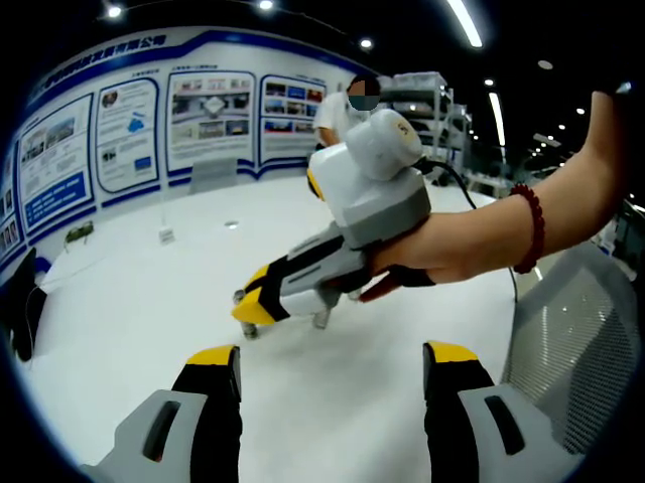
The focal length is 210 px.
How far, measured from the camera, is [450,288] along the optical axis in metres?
0.29

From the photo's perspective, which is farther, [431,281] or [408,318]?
[408,318]

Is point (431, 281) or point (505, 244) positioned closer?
point (505, 244)

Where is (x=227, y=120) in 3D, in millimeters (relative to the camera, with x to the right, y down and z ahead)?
(-1028, -1297, 1733)

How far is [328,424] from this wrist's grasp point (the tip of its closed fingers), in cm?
8.1

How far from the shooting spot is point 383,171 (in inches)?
4.21

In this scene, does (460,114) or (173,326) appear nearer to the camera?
(173,326)

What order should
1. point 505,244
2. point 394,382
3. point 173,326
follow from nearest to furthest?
point 505,244 → point 394,382 → point 173,326

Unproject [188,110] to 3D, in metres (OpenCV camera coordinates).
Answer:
(-1.325, -1.306, 1.405)

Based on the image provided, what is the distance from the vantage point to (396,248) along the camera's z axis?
0.13 metres

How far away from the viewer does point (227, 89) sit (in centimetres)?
155.8

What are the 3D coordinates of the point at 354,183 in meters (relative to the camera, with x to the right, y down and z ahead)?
(0.015, -0.036, 0.117)

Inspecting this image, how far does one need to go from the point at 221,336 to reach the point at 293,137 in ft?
8.57

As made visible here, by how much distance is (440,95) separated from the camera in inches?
68.84

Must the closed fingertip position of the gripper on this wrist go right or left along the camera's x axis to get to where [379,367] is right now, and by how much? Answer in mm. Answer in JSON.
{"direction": "right", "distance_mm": 46}

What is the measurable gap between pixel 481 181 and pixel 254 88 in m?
5.05

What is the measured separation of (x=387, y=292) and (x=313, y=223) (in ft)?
1.17

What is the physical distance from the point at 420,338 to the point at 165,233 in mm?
506

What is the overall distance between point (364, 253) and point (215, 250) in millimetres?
349

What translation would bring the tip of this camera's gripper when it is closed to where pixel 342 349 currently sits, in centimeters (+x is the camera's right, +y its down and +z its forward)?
(1.1, 4.5, 8.1)

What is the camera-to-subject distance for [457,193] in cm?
114.4

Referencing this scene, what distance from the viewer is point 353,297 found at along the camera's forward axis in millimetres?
268

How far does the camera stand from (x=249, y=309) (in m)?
0.16

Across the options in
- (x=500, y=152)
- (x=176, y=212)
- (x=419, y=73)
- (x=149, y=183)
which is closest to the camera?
(x=176, y=212)

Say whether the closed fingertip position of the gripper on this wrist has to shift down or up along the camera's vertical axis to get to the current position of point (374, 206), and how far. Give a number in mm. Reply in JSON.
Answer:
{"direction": "up", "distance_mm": 81}

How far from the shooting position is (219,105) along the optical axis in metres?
1.59

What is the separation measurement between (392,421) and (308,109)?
114.66 inches
